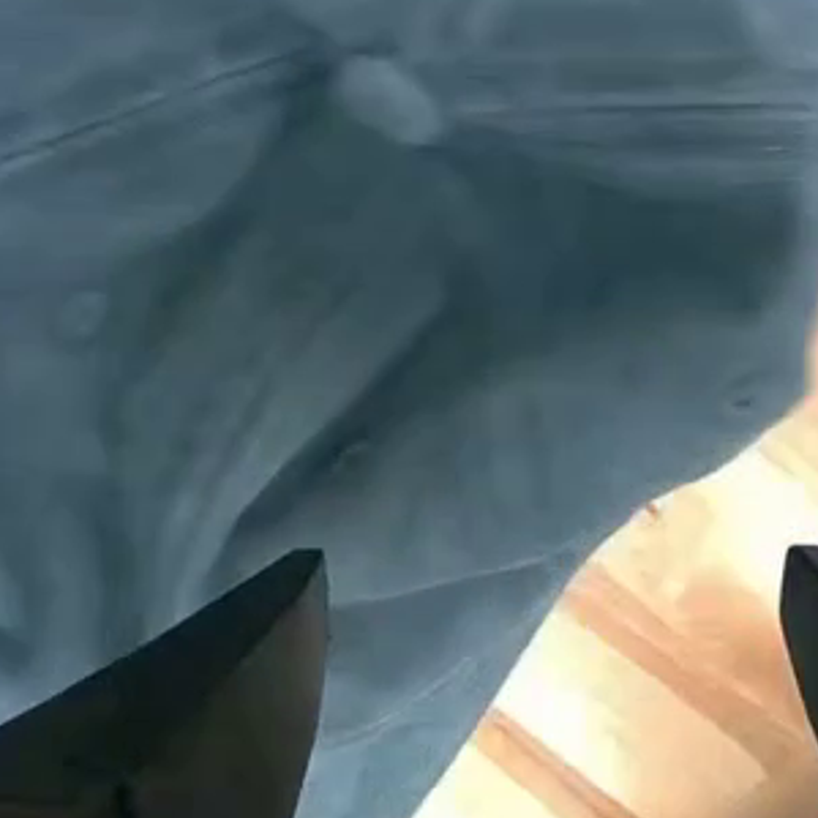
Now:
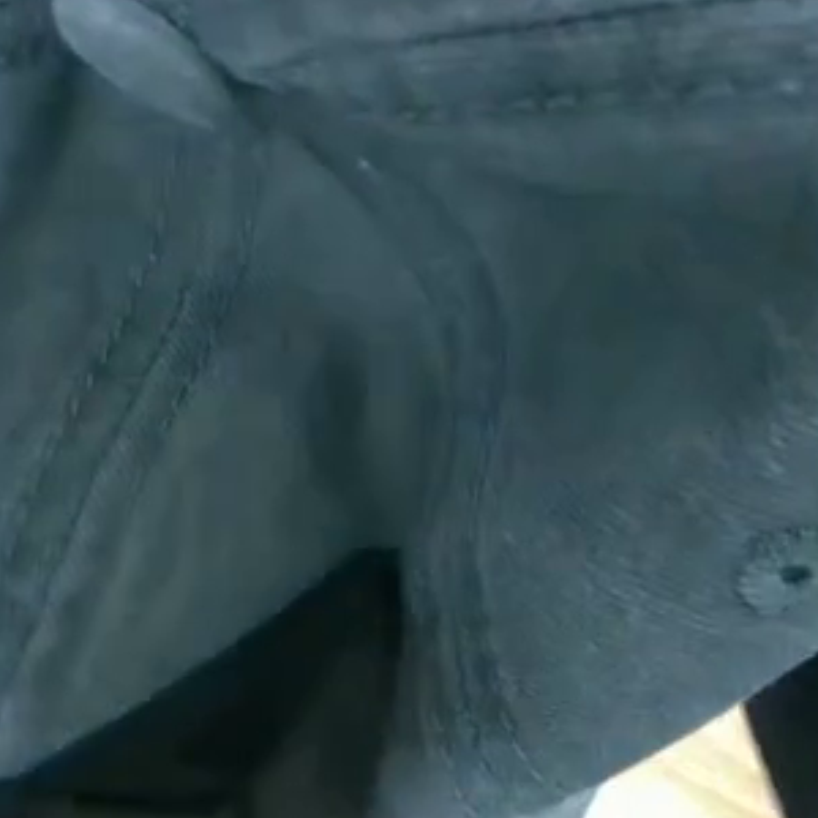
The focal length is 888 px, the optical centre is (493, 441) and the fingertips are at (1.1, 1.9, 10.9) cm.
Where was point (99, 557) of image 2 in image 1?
[254, 412]
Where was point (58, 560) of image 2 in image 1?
[231, 411]
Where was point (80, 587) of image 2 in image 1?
[241, 429]
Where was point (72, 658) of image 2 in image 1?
[226, 475]
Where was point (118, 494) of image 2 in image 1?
[272, 370]
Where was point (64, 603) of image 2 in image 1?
[229, 439]
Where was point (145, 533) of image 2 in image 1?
[284, 398]
